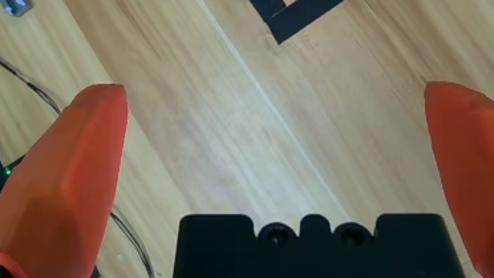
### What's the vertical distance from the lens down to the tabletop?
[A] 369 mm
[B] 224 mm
A

